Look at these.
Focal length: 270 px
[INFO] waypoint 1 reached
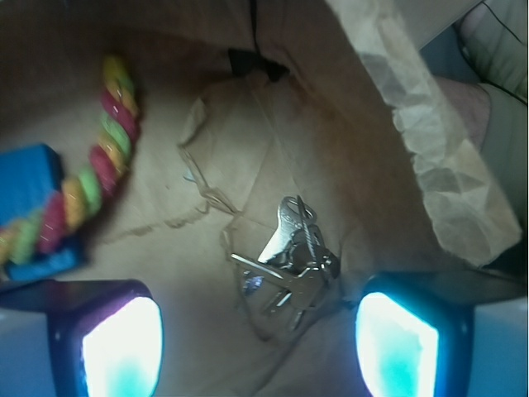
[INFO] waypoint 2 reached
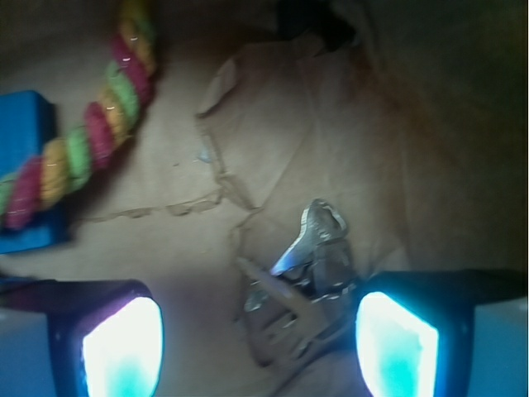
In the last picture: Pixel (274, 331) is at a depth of 12.6 centimetres.
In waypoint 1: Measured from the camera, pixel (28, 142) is 13.1 centimetres away.
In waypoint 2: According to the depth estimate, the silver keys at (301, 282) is 12.2 centimetres from the camera.
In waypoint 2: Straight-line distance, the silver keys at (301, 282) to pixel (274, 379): 5.0 centimetres.
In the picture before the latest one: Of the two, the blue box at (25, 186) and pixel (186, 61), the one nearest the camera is the blue box at (25, 186).
